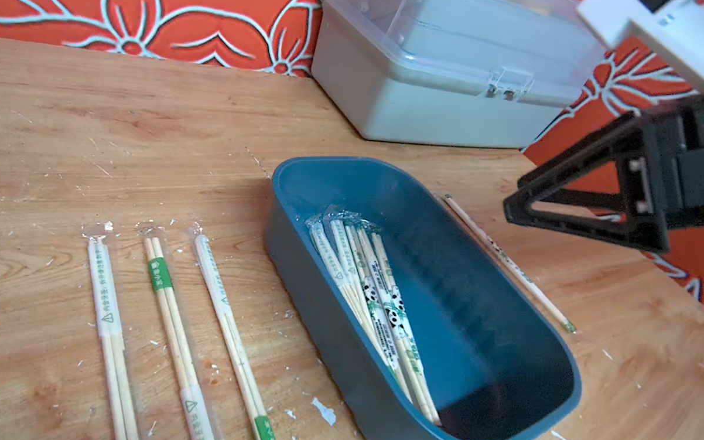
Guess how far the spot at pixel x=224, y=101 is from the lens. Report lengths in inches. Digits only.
19.4
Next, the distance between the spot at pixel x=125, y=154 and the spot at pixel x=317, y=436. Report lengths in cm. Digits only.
29.0
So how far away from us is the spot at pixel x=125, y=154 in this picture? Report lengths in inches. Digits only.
13.7
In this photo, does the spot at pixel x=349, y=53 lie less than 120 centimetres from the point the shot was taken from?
yes
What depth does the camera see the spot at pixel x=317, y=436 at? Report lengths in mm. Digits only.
240
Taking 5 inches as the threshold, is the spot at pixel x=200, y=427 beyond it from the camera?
yes
